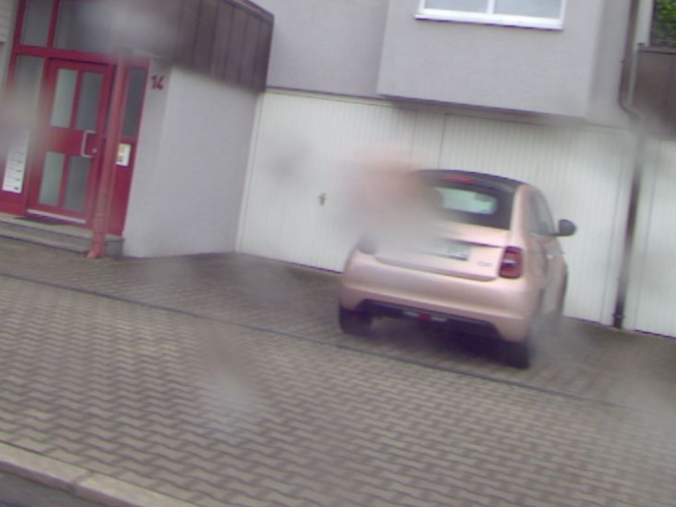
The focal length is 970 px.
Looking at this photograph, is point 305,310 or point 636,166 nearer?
point 305,310

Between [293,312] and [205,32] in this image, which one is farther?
[205,32]

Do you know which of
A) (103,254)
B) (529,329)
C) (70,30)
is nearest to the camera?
(529,329)

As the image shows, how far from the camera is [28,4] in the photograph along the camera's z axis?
12.5 metres

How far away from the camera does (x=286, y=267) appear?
13077mm

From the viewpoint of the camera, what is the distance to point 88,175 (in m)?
12.0

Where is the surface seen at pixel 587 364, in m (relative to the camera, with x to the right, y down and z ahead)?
(2.26, 0.95, 9.11)

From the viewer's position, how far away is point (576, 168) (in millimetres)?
12166

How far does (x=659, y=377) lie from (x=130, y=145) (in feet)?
21.7

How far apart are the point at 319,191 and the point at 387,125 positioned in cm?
131

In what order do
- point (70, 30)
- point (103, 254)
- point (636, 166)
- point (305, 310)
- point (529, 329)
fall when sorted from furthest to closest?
1. point (70, 30)
2. point (636, 166)
3. point (103, 254)
4. point (305, 310)
5. point (529, 329)

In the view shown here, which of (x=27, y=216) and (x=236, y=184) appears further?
(x=236, y=184)

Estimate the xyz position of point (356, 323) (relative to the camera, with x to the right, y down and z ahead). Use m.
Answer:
(0.15, 0.56, 8.32)

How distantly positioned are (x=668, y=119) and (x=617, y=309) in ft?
7.45

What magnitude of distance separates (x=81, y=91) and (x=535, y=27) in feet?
18.8

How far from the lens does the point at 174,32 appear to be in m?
11.2

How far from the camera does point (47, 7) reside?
42.2ft

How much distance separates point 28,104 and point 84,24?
1.58m

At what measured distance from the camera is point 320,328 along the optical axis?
27.8 ft

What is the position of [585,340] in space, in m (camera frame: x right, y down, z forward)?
(2.57, 0.86, 10.41)

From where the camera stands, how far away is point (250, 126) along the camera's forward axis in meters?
13.6

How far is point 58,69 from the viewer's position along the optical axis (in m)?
12.3

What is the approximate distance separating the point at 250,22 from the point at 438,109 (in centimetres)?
279
